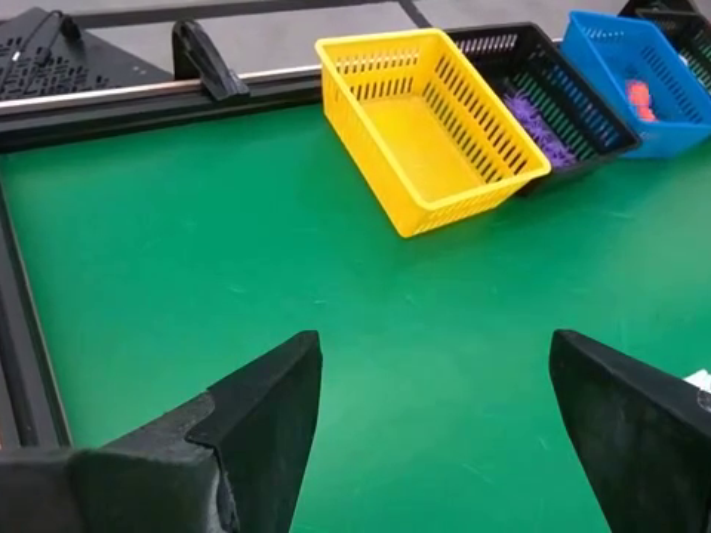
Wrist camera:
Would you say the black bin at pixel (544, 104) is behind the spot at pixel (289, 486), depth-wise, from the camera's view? Yes
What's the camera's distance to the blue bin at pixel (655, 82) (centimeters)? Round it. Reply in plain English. The blue bin at pixel (655, 82) lies at roughly 46 centimeters from the camera.
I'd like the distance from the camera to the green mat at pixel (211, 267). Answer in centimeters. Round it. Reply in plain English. In this image, the depth of the green mat at pixel (211, 267) is roughly 28 centimeters.
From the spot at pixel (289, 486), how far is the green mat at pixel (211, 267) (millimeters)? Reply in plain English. The distance from the spot at pixel (289, 486) to the green mat at pixel (211, 267) is 216 millimeters.
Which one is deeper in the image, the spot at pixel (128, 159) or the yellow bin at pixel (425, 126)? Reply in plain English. In this photo, of the yellow bin at pixel (425, 126) and the spot at pixel (128, 159), the more distant one is the yellow bin at pixel (425, 126).
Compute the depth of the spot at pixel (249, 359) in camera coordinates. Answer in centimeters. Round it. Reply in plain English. Along the camera's viewing axis, the spot at pixel (249, 359) is 26 centimeters out.
